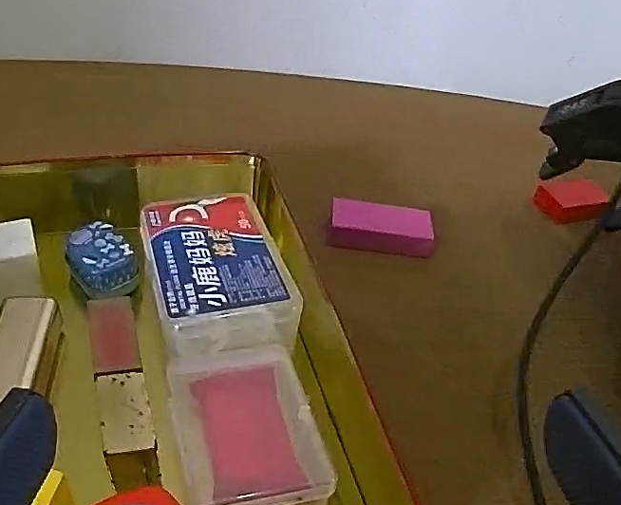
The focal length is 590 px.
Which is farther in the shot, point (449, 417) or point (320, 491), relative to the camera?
point (449, 417)

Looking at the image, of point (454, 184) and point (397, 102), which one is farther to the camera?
point (397, 102)

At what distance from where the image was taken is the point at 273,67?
0.548 meters

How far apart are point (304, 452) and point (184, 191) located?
15.4 cm

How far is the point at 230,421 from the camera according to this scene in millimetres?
224

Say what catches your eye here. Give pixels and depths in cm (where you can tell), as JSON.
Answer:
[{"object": "clear case", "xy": [249, 428]}, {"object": "pink block", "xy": [383, 225], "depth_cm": 33.3}, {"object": "blue-red box", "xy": [221, 280], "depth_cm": 24.9}, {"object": "gold tin tray", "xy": [383, 493], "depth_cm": 19.6}]

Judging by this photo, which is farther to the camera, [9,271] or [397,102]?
[397,102]

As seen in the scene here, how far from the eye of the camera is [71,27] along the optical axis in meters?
0.507

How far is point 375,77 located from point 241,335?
1.265ft

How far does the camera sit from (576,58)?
54.9 cm

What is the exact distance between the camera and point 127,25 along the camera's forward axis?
1.676 ft

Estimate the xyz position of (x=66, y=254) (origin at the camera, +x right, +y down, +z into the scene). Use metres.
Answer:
(-0.119, 0.002, 0.269)

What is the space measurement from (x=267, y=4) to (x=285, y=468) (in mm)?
432

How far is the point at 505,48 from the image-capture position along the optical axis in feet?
1.779

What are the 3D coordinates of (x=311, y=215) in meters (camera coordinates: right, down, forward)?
(0.001, -0.023, 0.357)

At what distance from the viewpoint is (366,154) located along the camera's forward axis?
1.398ft

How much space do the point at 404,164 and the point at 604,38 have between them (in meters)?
0.313

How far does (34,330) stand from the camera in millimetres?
232
